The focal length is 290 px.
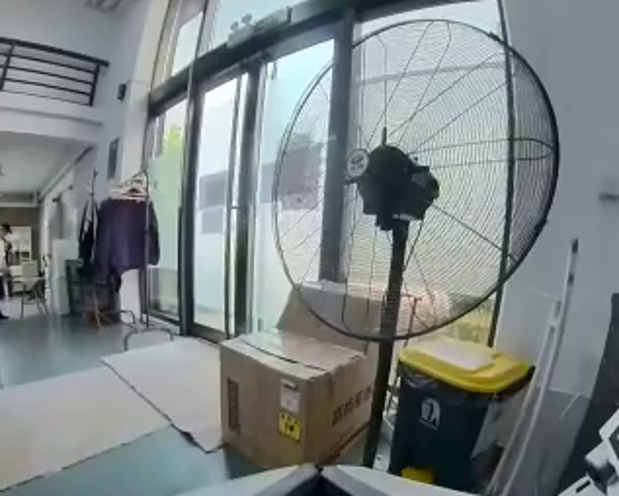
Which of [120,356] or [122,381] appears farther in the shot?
[120,356]

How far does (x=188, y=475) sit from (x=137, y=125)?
351.8cm

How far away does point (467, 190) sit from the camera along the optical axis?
140.6 centimetres

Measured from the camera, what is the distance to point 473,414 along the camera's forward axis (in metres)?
0.71

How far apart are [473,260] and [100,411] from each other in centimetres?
205.2

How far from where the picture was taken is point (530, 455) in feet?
2.23

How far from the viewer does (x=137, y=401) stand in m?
1.32

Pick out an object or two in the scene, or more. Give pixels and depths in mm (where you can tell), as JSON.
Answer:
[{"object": "yellow-lidded bin", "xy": [459, 407], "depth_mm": 687}, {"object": "pedestal fan", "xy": [414, 124], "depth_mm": 1583}, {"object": "cardboard box", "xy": [293, 399], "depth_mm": 824}, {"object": "beige rug", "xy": [14, 436]}]

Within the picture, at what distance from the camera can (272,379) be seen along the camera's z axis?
88.3 centimetres

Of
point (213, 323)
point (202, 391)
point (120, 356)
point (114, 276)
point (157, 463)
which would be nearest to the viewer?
point (157, 463)

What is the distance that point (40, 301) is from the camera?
3.81 m

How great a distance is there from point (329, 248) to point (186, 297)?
151.5 centimetres

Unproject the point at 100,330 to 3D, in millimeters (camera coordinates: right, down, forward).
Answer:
(-2134, 740, 2549)

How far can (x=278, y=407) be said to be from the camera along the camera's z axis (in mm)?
864

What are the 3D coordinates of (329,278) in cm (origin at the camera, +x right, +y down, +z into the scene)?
(11.9, 18.0, 178.8)

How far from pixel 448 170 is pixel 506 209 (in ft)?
1.16

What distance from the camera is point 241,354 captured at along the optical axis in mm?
989

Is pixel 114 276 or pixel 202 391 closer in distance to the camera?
pixel 202 391
